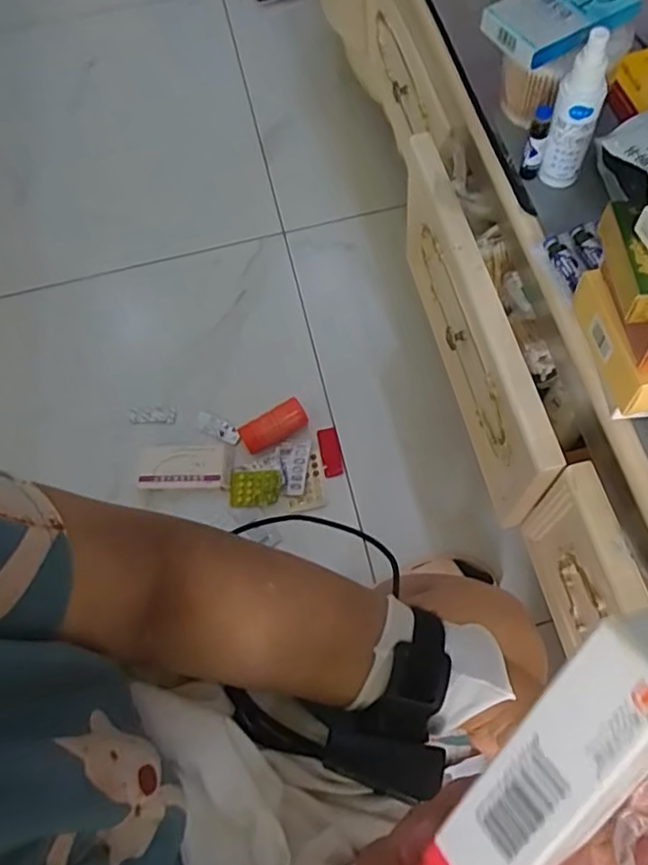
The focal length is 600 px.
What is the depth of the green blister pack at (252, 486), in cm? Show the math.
Edges: (228, 488), (282, 488)
Actual size ≈ 8.5 cm
Size in pixels = 282 − 228 = 54 px
Distance = focal length × actual size / size in pixels = 600 × 8.5 / 54 = 94.4 cm
